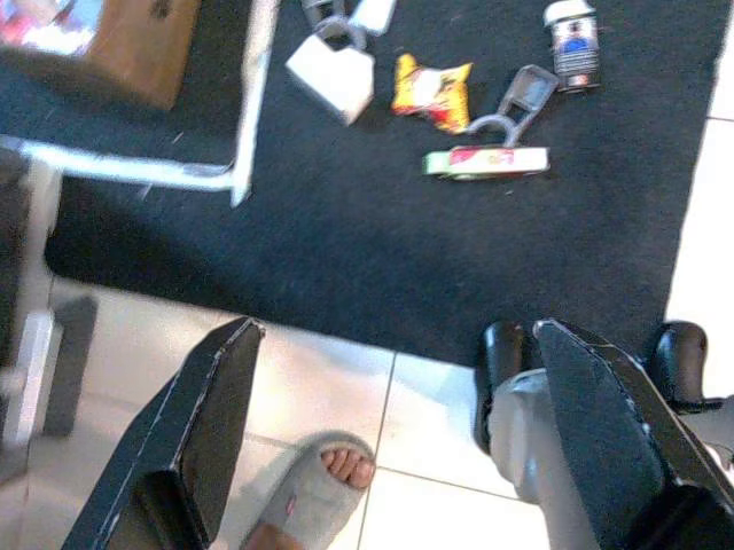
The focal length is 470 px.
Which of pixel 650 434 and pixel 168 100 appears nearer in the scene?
pixel 650 434

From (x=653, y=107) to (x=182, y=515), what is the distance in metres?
0.761

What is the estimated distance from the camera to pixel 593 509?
8.2cm

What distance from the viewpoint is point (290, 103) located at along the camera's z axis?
0.683m

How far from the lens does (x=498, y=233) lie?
2.174ft

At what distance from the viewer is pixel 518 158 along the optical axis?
62.0 centimetres

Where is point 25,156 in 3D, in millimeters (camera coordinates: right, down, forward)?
(-545, -187, 738)

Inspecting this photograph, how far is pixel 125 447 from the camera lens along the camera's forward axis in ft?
0.228

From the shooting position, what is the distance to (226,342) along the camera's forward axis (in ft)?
0.305

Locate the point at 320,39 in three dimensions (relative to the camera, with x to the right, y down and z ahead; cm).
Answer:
(-6.8, -33.8, 66.7)

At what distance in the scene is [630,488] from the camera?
7.3 centimetres

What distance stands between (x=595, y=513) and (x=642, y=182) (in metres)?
0.681

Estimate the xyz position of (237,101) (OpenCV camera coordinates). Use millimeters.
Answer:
(-193, -257, 691)

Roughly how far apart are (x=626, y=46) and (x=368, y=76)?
0.363m

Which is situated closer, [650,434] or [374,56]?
[650,434]

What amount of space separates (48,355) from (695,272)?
0.990 meters

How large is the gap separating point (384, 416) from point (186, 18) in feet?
2.167

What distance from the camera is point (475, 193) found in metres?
0.663

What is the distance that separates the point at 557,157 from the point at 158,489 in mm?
686

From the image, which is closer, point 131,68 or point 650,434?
point 650,434

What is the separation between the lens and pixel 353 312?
2.259 feet
